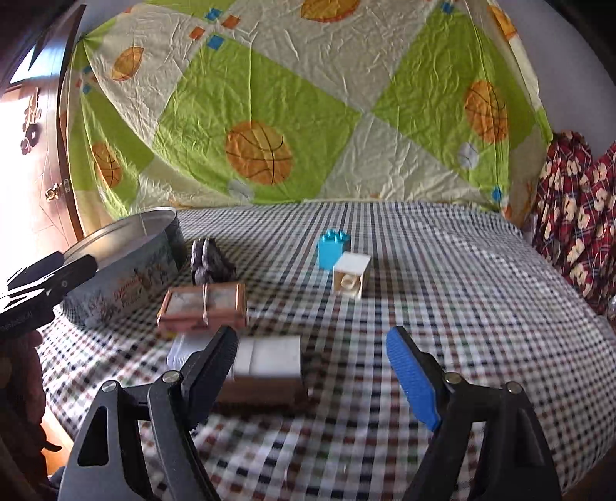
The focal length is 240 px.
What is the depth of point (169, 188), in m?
0.55
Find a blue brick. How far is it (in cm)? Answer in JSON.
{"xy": [332, 242], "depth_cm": 27.4}
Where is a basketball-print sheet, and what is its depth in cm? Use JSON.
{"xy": [191, 103], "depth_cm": 40.9}
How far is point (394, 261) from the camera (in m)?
0.30
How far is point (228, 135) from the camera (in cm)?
45.9
